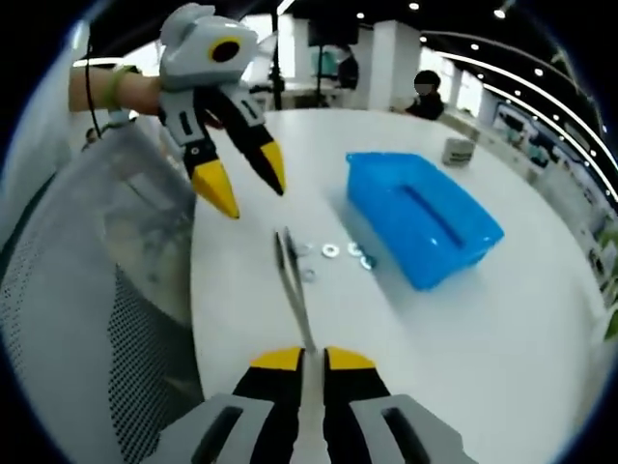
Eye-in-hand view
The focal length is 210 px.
Q1. Tell me the distance between the camera and the blue container at (425, 217). Roughly is fine.
A1. 225 millimeters

Q2. Which of the two, the washers at (331, 250) or the tweezers at (291, 286), is further from the camera?
A2. the washers

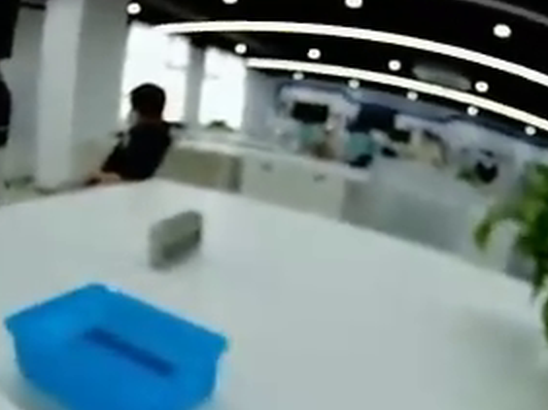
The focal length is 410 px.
Q3. Tell me the distance between the camera and pixel (55, 154). Roughly is fine.
A3. 3624 millimeters

Q4. Which of the two, pixel (444, 228) or pixel (391, 387), is further from the camera?
A4. pixel (444, 228)

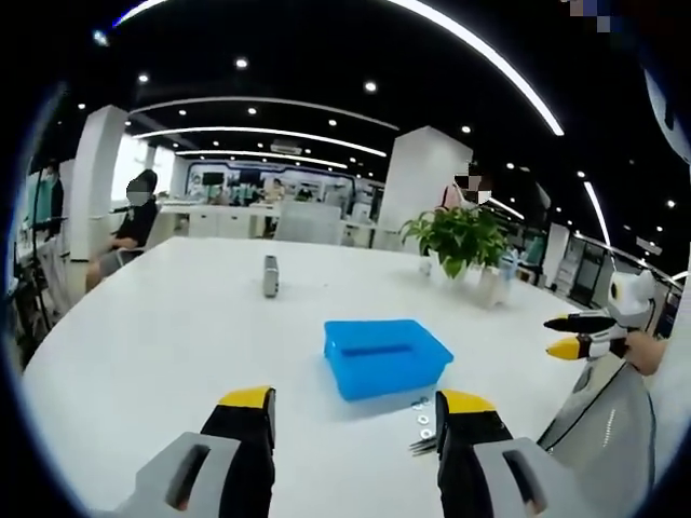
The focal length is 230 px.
Q5. Tell me the distance between the camera and pixel (203, 416). Roughly is fine.
A5. 176 millimeters

Q6. Which of the two, the washers at (418, 406) or pixel (325, 421), is further from the camera?
A6. the washers at (418, 406)

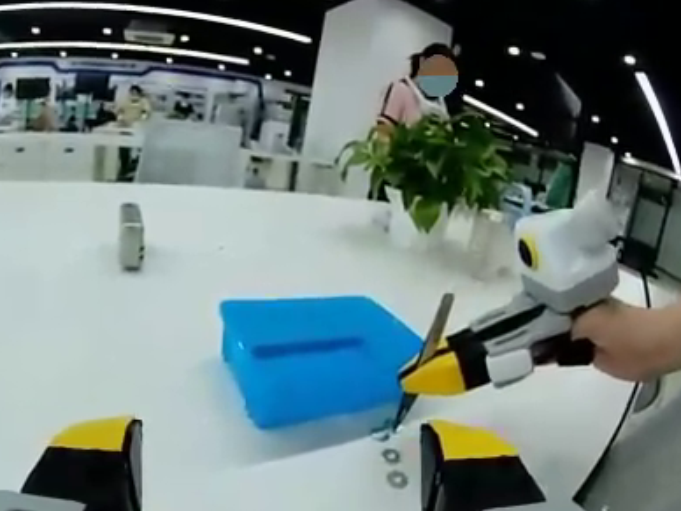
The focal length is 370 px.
Q7. Tell me the distance between the camera and the leafy plant at (432, 164). Roughly is fine.
A7. 699 millimeters

Q8. Which of the two, pixel (541, 62) or pixel (495, 301), is further from the camera?
A8. pixel (541, 62)

